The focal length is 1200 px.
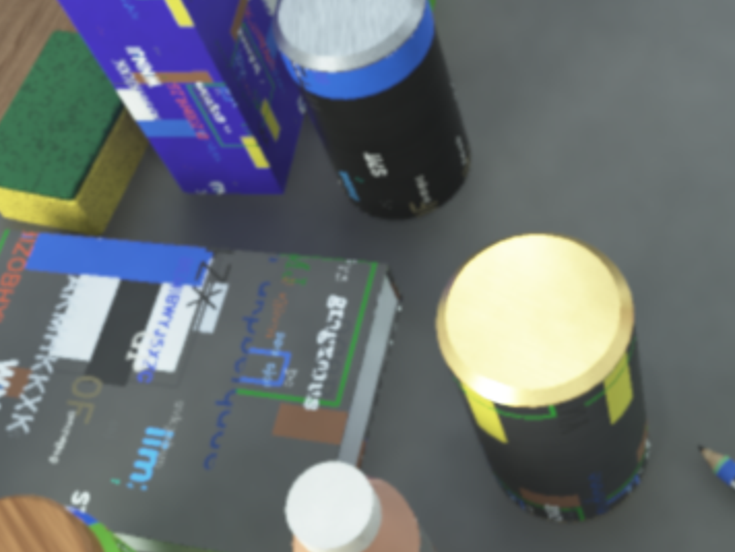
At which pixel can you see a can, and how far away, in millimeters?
[550,373], 391 millimeters

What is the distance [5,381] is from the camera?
55.2cm

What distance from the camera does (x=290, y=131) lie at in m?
0.612

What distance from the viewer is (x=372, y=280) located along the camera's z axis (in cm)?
53.2

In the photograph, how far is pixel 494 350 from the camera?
400 mm

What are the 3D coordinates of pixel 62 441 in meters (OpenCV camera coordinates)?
(-0.133, 0.072, 0.529)

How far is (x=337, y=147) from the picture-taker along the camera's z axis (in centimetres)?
53.8

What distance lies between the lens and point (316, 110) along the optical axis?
0.518m

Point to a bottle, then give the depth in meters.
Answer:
(366,544), 0.408 meters

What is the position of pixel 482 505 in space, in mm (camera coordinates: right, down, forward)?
(47, 95, 502)

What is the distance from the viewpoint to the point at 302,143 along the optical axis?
62.2cm

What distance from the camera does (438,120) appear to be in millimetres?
533
